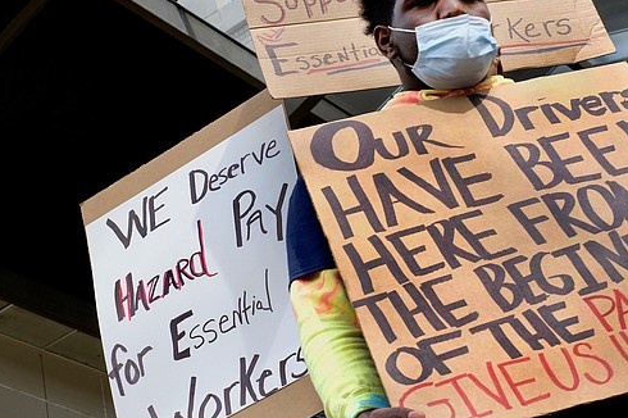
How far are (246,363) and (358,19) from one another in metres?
0.66

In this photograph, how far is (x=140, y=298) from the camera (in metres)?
2.85

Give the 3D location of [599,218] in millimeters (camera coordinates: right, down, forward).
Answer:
(399, 14, 2106)

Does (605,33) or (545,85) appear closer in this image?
(545,85)

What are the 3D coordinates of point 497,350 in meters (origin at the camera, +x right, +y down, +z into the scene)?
(0.23, 0.18, 1.93)

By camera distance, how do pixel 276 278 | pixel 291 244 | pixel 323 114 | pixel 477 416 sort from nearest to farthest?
1. pixel 477 416
2. pixel 291 244
3. pixel 276 278
4. pixel 323 114

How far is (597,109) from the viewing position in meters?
2.29

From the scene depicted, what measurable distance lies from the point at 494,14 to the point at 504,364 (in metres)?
1.06

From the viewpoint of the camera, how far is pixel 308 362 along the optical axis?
206cm

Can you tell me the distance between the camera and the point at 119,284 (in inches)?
114

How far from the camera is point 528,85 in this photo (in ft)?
7.58

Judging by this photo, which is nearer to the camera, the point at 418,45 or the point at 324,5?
the point at 418,45

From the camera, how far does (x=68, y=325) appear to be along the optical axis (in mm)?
7374

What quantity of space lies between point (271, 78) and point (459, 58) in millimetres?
452

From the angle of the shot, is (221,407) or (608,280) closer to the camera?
(608,280)

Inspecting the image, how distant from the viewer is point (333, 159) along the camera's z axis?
2191 mm

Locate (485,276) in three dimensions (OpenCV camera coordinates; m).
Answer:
(0.23, 0.09, 2.03)

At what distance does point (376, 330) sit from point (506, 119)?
0.48 metres

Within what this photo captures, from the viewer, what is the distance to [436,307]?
198 centimetres

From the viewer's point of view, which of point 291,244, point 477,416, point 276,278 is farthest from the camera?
point 276,278

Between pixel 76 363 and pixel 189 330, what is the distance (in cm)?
536

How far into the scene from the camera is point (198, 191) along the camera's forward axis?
9.38ft

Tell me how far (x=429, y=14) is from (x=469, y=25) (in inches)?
4.5
